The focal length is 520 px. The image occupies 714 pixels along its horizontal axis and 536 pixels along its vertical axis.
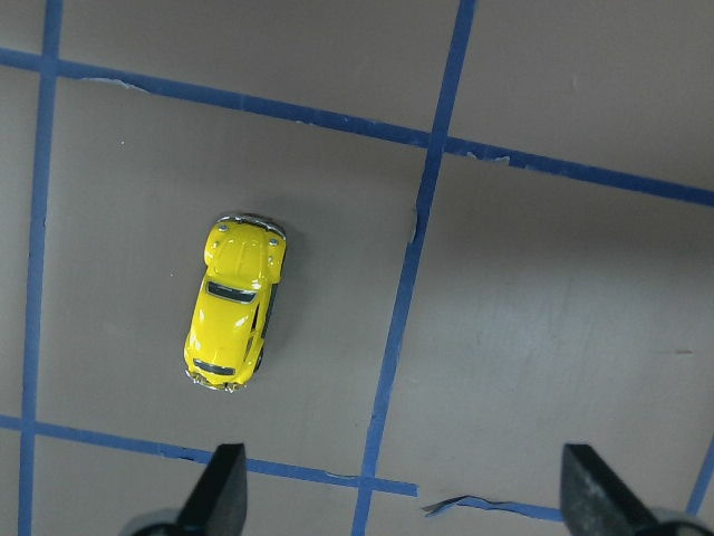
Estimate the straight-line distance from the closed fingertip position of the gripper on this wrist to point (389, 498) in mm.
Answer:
240

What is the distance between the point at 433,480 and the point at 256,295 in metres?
0.189

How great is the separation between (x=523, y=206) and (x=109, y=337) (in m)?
0.286

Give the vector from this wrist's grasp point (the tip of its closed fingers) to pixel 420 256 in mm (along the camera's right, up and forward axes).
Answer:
(26, 66, 175)

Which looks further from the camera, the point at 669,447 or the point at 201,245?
the point at 669,447

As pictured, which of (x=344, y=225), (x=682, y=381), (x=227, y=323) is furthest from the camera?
(x=682, y=381)

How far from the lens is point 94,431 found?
36.2 centimetres

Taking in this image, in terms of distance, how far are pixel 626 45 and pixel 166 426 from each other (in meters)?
0.386

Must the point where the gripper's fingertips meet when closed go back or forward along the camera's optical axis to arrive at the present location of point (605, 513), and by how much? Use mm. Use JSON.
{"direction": "back", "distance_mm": 41}

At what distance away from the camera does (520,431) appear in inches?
14.30

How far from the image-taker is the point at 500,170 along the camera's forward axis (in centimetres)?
32.4

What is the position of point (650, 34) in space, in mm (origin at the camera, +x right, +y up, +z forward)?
(173, 140, 307)

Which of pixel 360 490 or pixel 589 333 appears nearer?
pixel 589 333

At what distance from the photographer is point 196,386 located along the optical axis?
1.166 ft

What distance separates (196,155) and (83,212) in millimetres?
83

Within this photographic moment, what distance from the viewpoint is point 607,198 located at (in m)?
0.328

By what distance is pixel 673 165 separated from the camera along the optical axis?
12.72 inches

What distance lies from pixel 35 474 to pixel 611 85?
0.468m

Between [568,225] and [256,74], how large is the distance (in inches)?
8.51

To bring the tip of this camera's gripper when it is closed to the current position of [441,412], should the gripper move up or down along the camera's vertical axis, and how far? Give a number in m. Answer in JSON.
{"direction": "down", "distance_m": 0.042}

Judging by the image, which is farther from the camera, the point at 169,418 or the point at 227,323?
the point at 169,418

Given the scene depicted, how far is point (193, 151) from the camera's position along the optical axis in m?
0.321

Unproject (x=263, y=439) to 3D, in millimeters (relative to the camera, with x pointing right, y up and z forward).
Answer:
(-68, -119, 364)

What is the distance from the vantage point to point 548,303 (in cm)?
34.3

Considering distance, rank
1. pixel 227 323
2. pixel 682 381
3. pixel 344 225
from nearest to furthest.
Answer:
pixel 227 323, pixel 344 225, pixel 682 381

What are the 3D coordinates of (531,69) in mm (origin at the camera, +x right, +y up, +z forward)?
(103, 120, 311)

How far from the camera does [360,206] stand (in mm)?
329
